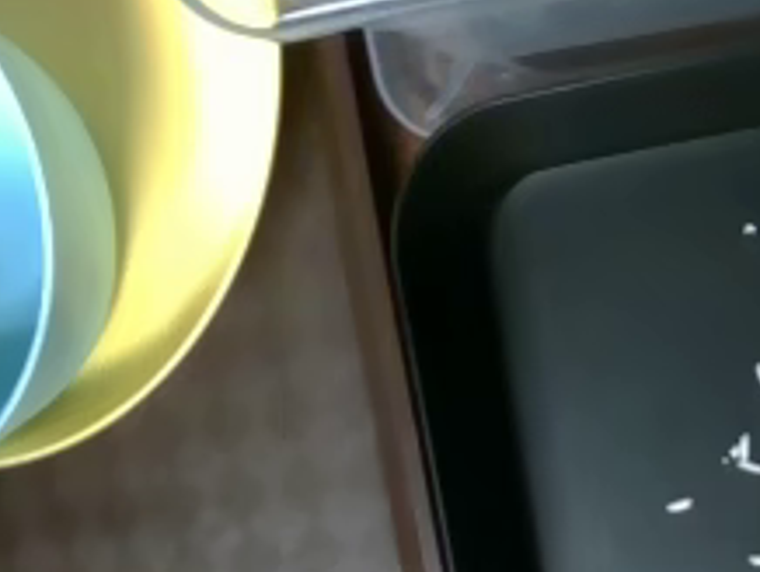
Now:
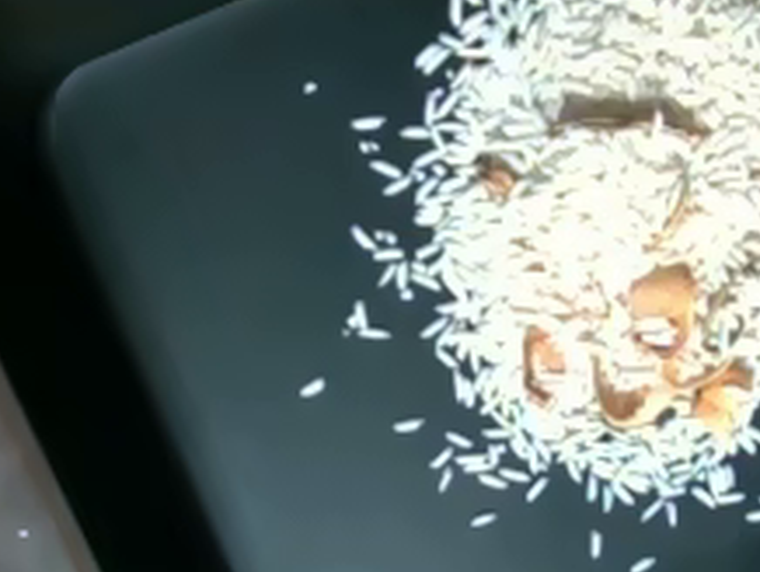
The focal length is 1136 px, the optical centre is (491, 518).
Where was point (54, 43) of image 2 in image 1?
[532, 151]
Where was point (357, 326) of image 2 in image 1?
[737, 456]
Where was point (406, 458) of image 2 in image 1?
out of view
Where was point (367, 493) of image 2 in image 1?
out of view
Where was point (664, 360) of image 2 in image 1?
out of view
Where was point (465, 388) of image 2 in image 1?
out of view
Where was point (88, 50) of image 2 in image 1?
[554, 160]
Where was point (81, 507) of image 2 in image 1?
out of view
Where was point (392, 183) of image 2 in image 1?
out of view
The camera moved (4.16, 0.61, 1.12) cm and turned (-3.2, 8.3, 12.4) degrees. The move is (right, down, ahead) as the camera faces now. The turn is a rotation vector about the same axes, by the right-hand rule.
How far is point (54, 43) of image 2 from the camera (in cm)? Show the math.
Match in image 1: (532, 151)
Lens distortion: small
With the camera's turn undone = (532, 151) rotated by (3.2, -8.3, -12.4) degrees = (278, 93)
Disparity in x = 278 - 54 = 224 px
Pixels from centre = 278 - 491 = -213 px
Depth = (focal length * move right - pixels from centre * move ahead) / disparity = (1136 * 4.16 - (-213) * 1.12) / 224 = (4725.76 - (-238.56)) / 224 = 4964.32 / 224 = 22.2 cm
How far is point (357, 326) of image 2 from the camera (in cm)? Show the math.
Match in image 1: (737, 456)
Lens distortion: small
With the camera's turn undone = (737, 456) rotated by (3.2, -8.3, -12.4) degrees = (545, 361)
Disparity in x = 545 - 357 = 188 px
Pixels from centre = 545 - 491 = 54 px
Depth = (focal length * move right - pixels from centre * move ahead) / disparity = (1136 * 4.16 - 54 * 1.12) / 188 = (4725.76 - 60.48) / 188 = 4665.28 / 188 = 24.8 cm
